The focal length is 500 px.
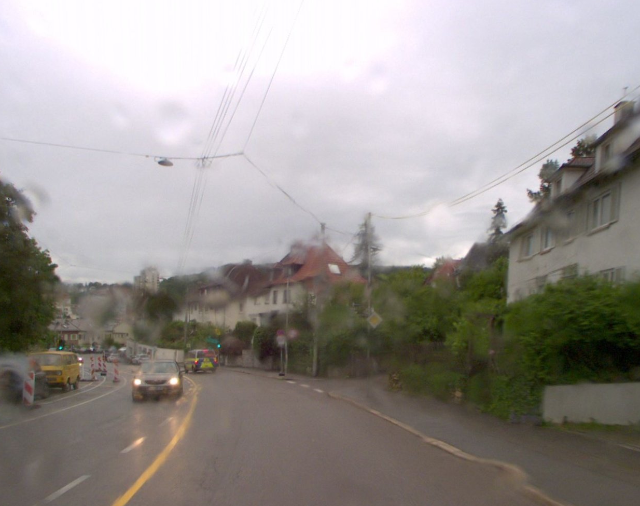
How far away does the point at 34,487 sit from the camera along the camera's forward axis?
549 cm

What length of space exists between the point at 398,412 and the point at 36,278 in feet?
107

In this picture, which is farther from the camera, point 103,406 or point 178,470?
point 103,406

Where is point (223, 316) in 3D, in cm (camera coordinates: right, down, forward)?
(-1356, 873, 6940)

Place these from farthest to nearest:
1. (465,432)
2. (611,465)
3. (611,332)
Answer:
1. (611,332)
2. (465,432)
3. (611,465)

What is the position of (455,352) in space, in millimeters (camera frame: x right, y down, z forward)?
(3984, 2906, 14681)

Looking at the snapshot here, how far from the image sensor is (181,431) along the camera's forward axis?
979 cm

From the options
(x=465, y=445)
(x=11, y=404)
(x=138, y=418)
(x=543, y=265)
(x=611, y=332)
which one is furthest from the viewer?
(x=543, y=265)

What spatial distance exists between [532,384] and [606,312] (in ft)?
6.38

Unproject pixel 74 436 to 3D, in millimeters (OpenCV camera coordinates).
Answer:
(-4884, 3545, 9339)

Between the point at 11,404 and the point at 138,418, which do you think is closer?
the point at 138,418

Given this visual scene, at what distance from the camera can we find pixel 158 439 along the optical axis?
893 centimetres

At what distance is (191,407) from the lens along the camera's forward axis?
14.5m

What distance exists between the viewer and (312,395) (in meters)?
18.3

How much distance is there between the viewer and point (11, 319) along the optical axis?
3478 cm

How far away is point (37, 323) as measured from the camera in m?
36.9

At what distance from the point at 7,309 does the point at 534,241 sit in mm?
32631

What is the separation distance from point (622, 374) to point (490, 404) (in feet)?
9.34

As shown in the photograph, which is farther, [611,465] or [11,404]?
[11,404]

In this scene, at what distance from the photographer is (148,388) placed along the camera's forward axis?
58.9 feet

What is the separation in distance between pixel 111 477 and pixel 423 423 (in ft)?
21.6

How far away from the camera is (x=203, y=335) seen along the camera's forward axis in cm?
6003

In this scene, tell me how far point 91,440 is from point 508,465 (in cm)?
721
